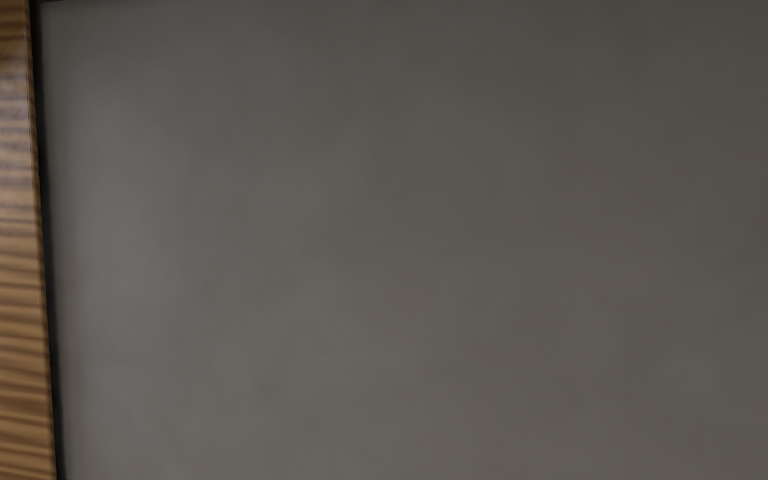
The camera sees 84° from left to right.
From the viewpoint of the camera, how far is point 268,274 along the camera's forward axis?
1.152m

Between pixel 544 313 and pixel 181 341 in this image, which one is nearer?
pixel 544 313

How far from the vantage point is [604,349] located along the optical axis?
3.296 feet

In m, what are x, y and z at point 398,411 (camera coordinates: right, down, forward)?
(0.038, 0.448, 1.110)

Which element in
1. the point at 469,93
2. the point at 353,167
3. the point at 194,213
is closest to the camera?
the point at 469,93

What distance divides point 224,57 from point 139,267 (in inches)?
25.13

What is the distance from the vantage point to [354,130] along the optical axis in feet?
3.542

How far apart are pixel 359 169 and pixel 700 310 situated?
0.858 metres

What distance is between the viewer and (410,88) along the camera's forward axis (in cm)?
104.6

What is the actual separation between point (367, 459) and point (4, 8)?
1591 millimetres

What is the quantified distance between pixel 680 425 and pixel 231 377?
1.137 meters

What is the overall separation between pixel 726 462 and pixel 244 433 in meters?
1.201

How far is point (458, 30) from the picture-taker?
1016mm

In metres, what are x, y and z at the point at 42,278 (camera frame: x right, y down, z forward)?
(-0.988, 0.111, 1.228)

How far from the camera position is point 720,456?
3.195 feet

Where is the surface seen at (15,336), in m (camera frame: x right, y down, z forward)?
(-1.086, 0.284, 1.251)

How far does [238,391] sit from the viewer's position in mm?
1194

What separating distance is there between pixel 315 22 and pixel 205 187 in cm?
52.5

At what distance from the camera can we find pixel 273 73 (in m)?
1.109

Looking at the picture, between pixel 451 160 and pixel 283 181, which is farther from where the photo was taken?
pixel 283 181

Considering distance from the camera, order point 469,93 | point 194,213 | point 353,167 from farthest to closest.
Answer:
point 194,213, point 353,167, point 469,93

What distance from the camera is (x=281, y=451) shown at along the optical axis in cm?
118.2

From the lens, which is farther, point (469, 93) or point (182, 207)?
point (182, 207)
